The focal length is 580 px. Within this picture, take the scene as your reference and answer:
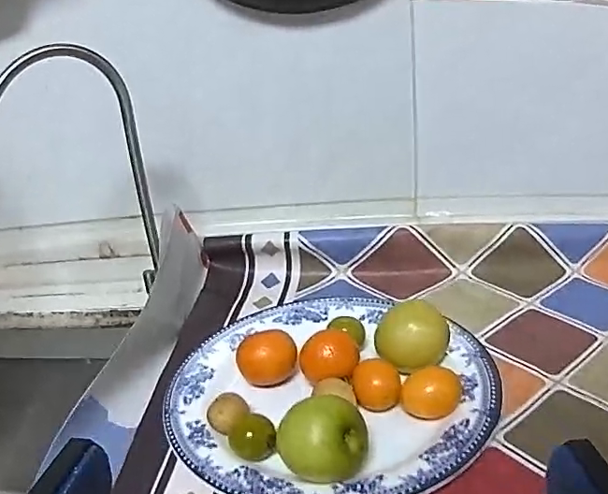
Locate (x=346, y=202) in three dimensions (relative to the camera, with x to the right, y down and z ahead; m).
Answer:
(0.040, -0.042, 0.539)

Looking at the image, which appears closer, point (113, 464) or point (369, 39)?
point (113, 464)

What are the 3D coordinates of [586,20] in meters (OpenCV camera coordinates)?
(0.249, -0.208, 0.444)

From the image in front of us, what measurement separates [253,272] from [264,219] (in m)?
0.052

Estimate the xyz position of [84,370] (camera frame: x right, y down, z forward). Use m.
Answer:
(-0.192, 0.104, 0.467)

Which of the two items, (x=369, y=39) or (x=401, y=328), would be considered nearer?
(x=401, y=328)

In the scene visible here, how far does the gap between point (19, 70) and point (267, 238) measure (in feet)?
0.870

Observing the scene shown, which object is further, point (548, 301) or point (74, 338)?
point (74, 338)

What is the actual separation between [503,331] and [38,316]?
0.435m

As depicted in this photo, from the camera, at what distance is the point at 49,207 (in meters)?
0.561

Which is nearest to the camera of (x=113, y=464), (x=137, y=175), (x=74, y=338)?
(x=113, y=464)

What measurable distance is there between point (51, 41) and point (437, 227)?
404 millimetres

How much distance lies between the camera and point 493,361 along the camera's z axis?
37.3cm

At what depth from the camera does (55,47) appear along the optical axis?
1.170ft

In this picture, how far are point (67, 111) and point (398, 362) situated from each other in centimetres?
38.7

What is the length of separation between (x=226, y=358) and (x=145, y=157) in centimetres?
22.6

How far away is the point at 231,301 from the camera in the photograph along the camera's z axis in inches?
19.90

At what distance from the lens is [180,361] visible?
16.98 inches

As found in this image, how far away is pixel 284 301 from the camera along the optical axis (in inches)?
19.62

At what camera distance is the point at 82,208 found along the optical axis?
55.9cm

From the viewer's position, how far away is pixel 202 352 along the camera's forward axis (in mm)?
419

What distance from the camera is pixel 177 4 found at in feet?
1.535

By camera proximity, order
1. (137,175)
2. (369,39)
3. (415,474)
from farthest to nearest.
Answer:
(369,39) > (137,175) > (415,474)
